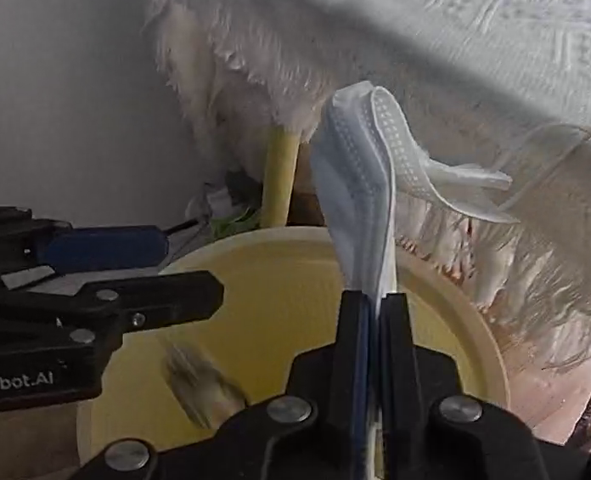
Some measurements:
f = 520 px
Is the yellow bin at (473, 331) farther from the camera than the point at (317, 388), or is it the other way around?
yellow bin at (473, 331)
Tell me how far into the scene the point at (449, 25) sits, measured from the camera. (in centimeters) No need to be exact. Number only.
24
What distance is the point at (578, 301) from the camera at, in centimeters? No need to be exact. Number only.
19
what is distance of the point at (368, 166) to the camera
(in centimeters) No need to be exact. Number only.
14
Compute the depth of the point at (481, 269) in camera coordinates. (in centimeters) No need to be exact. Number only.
25
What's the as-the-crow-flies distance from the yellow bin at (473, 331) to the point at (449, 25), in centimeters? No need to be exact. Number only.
17
